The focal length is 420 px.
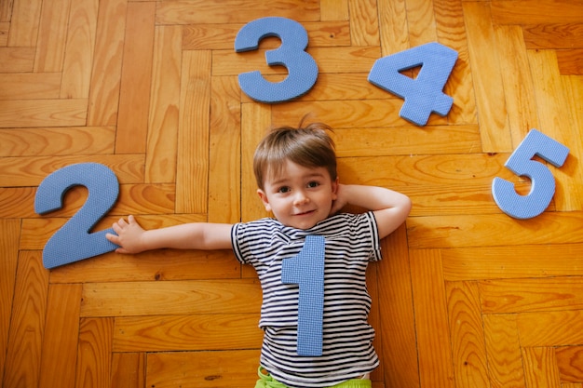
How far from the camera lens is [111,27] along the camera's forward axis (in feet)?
4.05

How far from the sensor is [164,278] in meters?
1.01

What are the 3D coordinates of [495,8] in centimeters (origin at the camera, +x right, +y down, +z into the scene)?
(61, -55, 126)

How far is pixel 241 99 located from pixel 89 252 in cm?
55

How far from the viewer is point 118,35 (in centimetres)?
122

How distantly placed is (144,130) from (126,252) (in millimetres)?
332

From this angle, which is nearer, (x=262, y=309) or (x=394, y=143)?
(x=262, y=309)

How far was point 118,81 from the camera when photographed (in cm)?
118

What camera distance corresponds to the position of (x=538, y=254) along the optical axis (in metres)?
1.04

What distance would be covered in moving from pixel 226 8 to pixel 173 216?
25.3 inches

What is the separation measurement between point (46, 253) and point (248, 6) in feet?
2.87

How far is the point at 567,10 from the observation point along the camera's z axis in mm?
1270

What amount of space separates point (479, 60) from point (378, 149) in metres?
0.41

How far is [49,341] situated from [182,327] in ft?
1.01

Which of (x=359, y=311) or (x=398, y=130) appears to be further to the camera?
(x=398, y=130)

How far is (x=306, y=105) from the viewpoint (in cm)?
115

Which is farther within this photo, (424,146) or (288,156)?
(424,146)

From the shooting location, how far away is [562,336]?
3.23ft

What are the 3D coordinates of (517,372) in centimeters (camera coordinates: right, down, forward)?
(52, 41, 96)

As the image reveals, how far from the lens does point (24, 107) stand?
1.15 metres

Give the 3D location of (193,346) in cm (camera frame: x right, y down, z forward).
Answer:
(-23, 35, 97)
